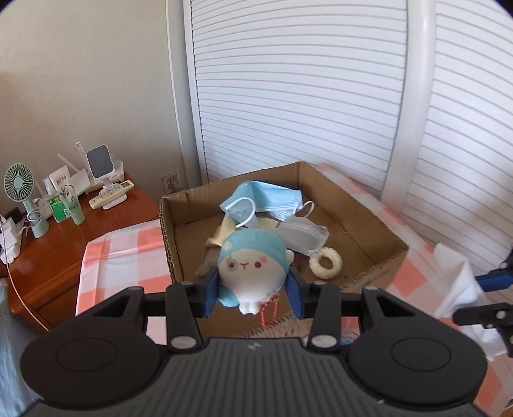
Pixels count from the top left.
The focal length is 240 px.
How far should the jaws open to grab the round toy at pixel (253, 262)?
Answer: 4.0 centimeters
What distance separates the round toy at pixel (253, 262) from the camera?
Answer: 12.8 centimeters
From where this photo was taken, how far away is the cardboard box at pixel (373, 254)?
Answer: 29.2 centimeters
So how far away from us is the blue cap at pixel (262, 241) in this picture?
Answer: 13.6 centimeters
